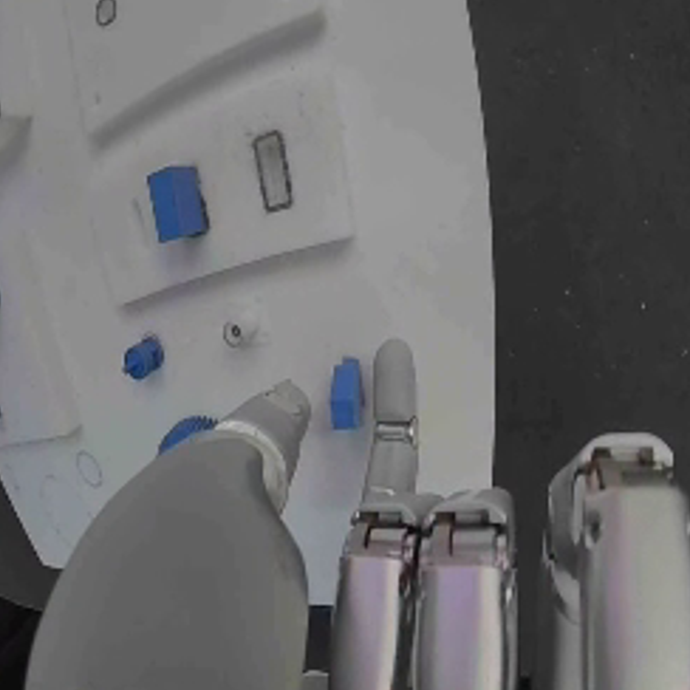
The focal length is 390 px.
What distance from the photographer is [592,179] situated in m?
0.130

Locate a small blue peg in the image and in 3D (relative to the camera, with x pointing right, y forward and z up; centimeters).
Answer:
[346,386], at (0.0, 14.5, -1.2)

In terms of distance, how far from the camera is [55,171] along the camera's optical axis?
162 millimetres

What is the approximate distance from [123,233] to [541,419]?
198 millimetres

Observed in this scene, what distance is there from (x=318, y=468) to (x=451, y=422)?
65mm

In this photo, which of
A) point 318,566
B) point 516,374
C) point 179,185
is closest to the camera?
point 179,185

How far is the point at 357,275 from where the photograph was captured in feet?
0.499

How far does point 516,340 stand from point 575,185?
56mm

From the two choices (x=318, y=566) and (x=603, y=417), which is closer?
(x=603, y=417)

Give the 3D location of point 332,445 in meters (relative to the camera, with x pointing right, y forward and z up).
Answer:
(-0.006, 0.173, -0.037)

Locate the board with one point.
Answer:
(357, 32)

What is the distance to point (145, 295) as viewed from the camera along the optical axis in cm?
16.2

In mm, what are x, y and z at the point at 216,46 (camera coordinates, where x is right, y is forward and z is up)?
(-46, 130, 94)

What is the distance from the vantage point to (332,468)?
0.176 m

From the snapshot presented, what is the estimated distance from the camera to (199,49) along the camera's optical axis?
0.131m

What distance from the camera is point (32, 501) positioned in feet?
0.789

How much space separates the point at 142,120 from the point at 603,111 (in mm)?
187

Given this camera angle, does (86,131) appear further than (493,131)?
Yes

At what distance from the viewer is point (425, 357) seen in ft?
0.509
